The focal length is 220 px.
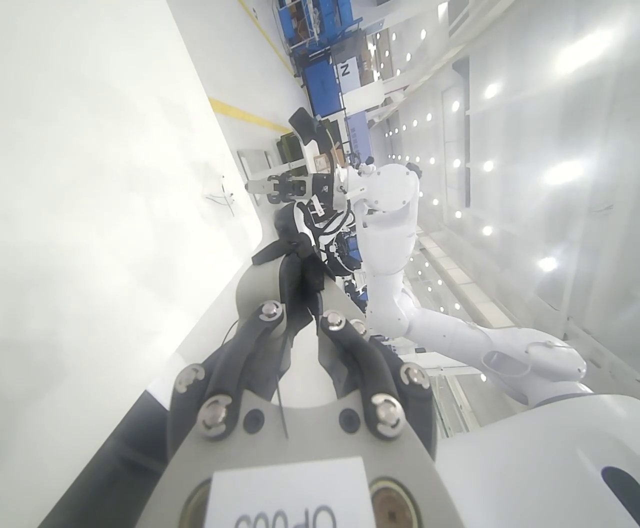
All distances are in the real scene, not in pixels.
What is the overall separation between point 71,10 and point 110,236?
0.28 meters

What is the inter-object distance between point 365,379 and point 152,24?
2.030ft

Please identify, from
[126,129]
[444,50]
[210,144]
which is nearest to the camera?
[126,129]

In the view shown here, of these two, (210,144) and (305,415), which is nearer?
(305,415)

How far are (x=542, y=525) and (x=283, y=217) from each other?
231.3 centimetres

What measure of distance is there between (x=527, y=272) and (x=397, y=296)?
586.2 centimetres

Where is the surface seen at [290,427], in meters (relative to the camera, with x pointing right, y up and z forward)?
(-0.005, -0.044, 0.059)

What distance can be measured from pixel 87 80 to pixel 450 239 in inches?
289.33

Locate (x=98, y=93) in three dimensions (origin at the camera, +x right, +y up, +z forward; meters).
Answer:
(-0.259, 0.209, 0.276)

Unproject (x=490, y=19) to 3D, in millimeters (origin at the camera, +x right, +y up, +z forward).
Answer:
(3405, 4525, 4143)

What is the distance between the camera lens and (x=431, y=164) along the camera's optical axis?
647.7cm

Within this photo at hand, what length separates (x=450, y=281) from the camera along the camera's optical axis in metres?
5.81

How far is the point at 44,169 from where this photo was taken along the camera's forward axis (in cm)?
21.2

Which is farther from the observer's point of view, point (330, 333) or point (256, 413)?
point (330, 333)

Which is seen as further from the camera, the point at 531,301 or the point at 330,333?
the point at 531,301

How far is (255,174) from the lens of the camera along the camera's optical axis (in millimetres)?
2128

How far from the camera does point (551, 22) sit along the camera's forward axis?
3.38 m

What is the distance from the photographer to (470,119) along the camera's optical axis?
16.517 feet

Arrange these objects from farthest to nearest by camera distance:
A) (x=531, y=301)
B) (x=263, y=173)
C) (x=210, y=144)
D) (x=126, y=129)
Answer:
(x=531, y=301)
(x=263, y=173)
(x=210, y=144)
(x=126, y=129)

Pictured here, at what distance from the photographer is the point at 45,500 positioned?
0.559ft

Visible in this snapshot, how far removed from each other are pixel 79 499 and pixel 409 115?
807.6 cm

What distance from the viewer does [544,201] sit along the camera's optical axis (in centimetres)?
397.3

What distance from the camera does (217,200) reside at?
46.4 centimetres
